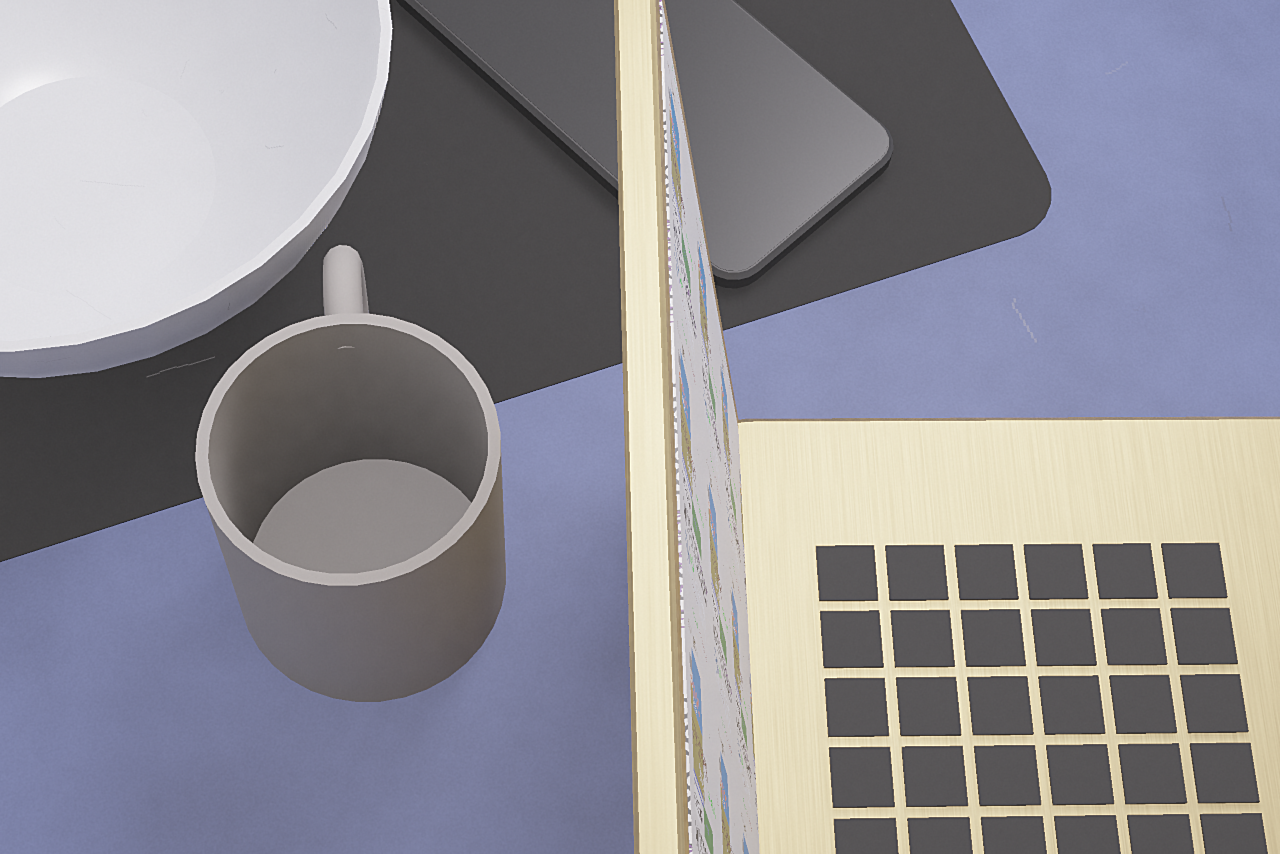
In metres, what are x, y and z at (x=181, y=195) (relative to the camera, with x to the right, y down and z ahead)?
(-0.135, -0.068, 0.640)

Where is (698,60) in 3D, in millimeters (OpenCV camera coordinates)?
(18, -112, 664)

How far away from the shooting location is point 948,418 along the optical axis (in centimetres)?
61.1

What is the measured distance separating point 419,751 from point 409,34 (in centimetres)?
23.2

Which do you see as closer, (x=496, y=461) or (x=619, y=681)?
(x=496, y=461)

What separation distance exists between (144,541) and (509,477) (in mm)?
102

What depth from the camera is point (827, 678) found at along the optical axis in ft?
1.88

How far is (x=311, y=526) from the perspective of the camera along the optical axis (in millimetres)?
595

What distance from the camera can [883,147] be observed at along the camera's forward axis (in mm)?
653

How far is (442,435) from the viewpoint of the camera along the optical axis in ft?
1.89

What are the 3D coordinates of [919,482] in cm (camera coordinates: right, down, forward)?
(7.7, 1.5, 60.0)

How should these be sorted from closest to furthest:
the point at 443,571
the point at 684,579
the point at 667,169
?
the point at 684,579
the point at 667,169
the point at 443,571

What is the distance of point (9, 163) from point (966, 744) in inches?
12.80

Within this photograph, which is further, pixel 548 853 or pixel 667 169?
pixel 548 853

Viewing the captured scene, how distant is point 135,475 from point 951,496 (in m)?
0.23

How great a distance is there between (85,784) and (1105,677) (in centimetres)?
26.9

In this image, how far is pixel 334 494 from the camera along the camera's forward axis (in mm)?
599

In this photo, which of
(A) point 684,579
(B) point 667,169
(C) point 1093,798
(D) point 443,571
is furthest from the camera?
(C) point 1093,798

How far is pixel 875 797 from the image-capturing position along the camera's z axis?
0.56m

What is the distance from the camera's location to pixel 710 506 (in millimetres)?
455

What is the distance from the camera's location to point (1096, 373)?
2.070ft
